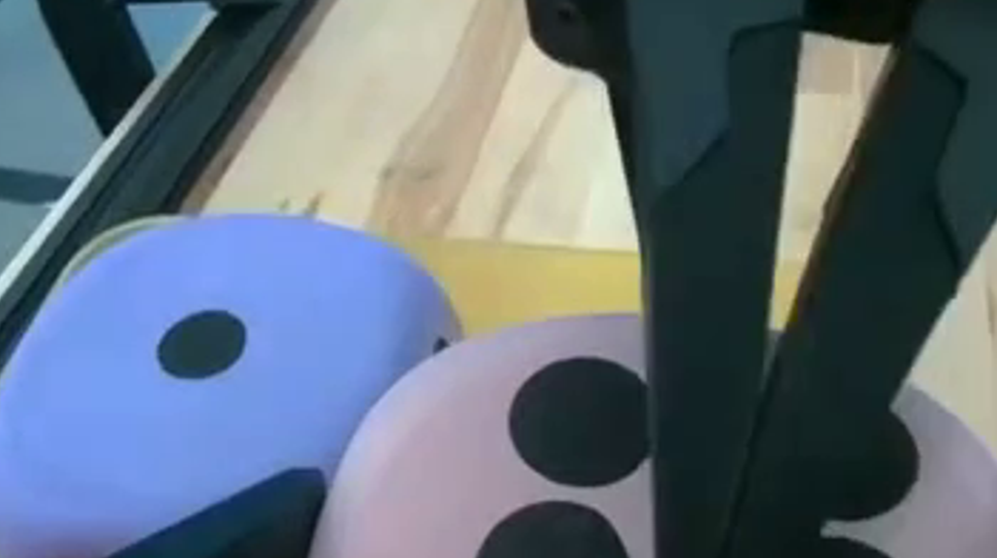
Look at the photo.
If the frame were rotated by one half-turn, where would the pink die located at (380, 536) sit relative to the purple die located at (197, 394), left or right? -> left
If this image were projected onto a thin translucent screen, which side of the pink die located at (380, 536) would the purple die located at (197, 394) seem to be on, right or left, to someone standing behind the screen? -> right
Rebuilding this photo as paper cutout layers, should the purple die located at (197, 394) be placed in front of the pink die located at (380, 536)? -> no
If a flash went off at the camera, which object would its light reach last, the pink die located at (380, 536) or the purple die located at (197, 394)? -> the purple die
